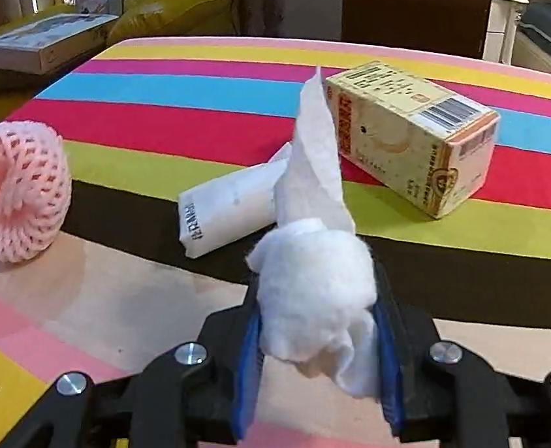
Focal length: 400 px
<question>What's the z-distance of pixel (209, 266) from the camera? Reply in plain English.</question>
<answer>20.0 centimeters.</answer>
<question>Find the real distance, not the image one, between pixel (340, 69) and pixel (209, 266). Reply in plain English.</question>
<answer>Around 25.6 centimeters.</answer>
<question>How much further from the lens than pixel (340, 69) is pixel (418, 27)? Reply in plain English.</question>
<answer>It's 25.4 centimeters farther away.</answer>
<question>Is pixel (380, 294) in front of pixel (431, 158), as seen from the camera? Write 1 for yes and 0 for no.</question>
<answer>1</answer>
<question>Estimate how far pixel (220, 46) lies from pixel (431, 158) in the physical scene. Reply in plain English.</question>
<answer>About 34.1 centimeters, straight-line.</answer>
